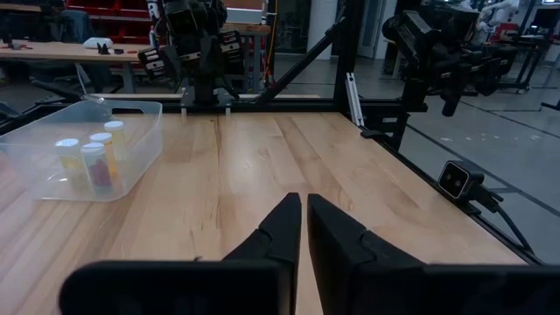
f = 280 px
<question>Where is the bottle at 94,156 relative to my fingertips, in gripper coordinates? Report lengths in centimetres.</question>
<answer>Left 24.8 centimetres, down 6.1 centimetres and forward 23.7 centimetres</answer>
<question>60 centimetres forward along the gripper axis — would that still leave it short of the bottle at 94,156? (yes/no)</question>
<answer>No</answer>
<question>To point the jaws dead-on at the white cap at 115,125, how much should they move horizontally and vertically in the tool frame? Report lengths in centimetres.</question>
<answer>Left 26.7 centimetres and down 4.2 centimetres</answer>
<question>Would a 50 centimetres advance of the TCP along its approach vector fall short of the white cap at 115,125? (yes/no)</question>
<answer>No</answer>
